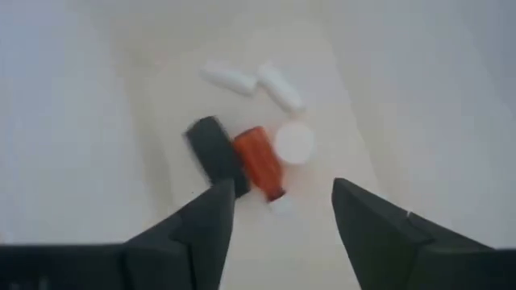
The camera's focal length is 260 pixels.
Exceeds 1 inch in width: the white-capped vial seen at (294, 142)?
A: No B: Yes
B
In this picture, how far from the camera is the white-capped vial seen at (294, 142)?
A: 10.8 inches B: 21.4 inches
A
Give me the depth of the red tube seen at (260, 164).
A: 23.0 inches B: 11.4 inches C: 93.9 inches D: 46.5 inches
B
